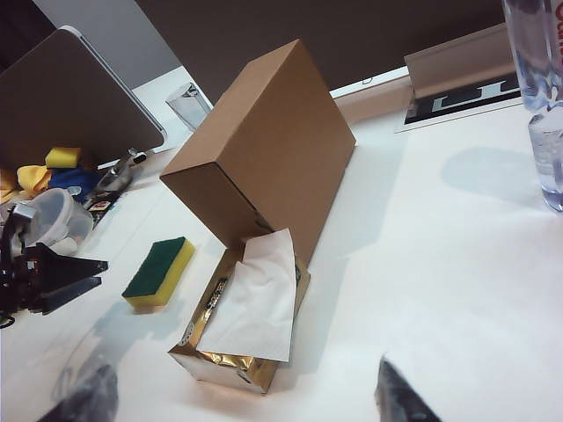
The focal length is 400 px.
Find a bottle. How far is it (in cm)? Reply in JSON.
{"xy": [534, 21], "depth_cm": 24.9}
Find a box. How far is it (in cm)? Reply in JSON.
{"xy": [247, 373], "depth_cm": 35.1}
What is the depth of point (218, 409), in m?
0.391
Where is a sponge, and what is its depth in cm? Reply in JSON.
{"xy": [153, 283], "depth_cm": 56.3}
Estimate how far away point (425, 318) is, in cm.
34.7
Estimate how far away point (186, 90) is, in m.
0.932
